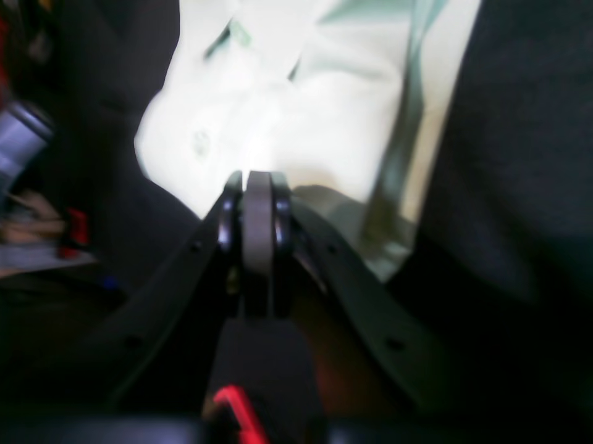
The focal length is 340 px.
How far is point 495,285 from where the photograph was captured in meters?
0.13

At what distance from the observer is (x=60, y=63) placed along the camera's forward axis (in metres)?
0.50

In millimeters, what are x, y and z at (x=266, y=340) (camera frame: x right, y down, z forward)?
(-20, 79, 224)

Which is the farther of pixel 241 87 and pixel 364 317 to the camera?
pixel 241 87

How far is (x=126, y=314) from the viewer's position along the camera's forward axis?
0.06 meters

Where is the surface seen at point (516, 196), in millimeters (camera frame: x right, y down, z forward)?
(75, -9, 125)

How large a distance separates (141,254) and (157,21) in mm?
224

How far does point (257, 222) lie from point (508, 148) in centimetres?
9.4

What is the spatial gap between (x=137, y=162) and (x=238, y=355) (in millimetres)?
218

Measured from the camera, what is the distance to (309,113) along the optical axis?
0.495 feet

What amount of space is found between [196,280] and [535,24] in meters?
0.13

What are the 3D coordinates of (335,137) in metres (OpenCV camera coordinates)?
(0.016, -0.035, 0.143)

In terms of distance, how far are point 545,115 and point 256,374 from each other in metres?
0.21

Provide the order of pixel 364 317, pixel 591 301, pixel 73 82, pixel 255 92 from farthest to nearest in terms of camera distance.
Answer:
1. pixel 73 82
2. pixel 255 92
3. pixel 591 301
4. pixel 364 317

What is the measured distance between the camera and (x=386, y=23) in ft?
0.43

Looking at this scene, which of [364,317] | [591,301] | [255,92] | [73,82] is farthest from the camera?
[73,82]

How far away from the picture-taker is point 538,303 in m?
0.12

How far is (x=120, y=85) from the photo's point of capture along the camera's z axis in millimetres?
347

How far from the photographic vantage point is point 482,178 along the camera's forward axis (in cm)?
13.1

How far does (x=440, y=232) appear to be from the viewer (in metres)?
0.14

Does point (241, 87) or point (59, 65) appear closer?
point (241, 87)

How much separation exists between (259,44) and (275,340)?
17.2 centimetres

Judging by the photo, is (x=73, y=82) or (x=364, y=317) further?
(x=73, y=82)
